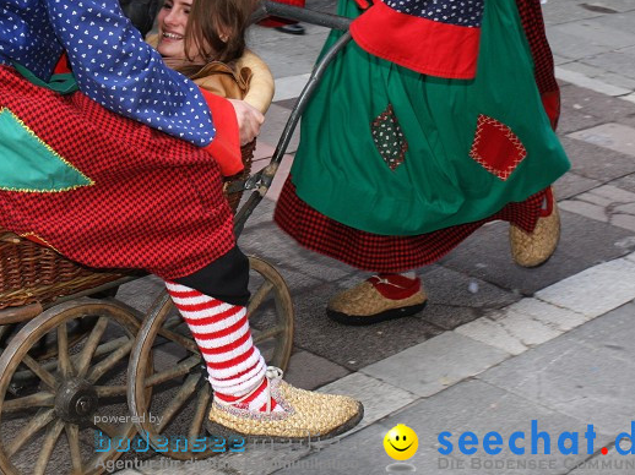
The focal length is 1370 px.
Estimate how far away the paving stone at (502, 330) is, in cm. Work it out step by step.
Opposite edges: (455, 330), (562, 332)
True span ≈ 34.1 cm
Span in pixels = √((562 − 455)² + (332 − 330)²) = 107 px
Distance = focal length × true span / span in pixels = 1370 × 34.1 / 107 = 436.6 cm
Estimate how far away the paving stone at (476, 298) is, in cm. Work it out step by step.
Opposite edges: (423, 272), (513, 302)
True span ≈ 32.5 cm
Span in pixels = √((513 − 423)² + (302 − 272)²) = 95 px
Distance = focal length × true span / span in pixels = 1370 × 32.5 / 95 = 468.7 cm
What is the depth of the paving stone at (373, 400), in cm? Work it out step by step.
Opposite edges: (319, 390), (415, 399)
True span ≈ 27.4 cm
Span in pixels = √((415 − 319)² + (399 − 390)²) = 96 px
Distance = focal length × true span / span in pixels = 1370 × 27.4 / 96 = 391.0 cm
